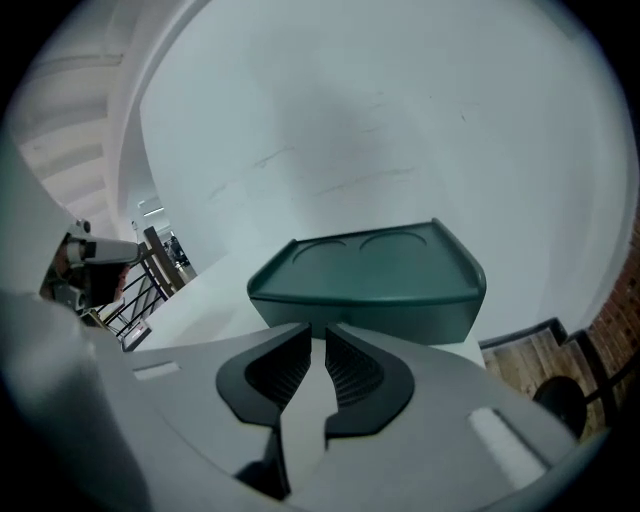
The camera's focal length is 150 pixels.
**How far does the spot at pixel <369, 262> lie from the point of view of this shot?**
Approximately 17.0 cm.

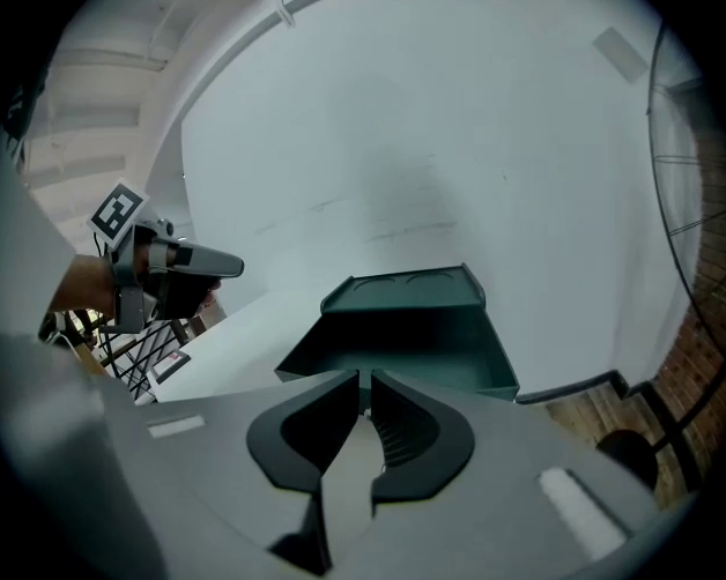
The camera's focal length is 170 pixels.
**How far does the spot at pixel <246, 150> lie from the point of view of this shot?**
Approximately 52.7 cm.

